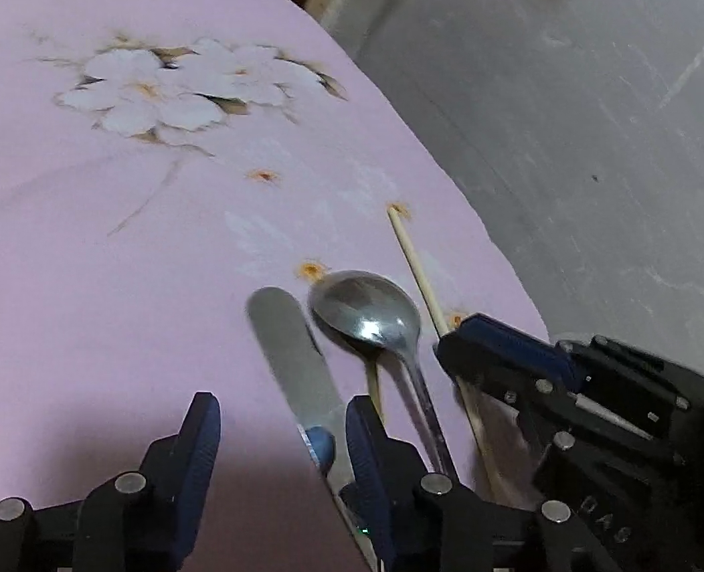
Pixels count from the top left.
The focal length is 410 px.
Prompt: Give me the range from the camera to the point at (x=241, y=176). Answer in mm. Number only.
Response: 177

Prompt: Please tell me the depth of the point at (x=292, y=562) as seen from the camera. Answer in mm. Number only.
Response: 102

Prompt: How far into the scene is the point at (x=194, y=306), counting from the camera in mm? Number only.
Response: 134

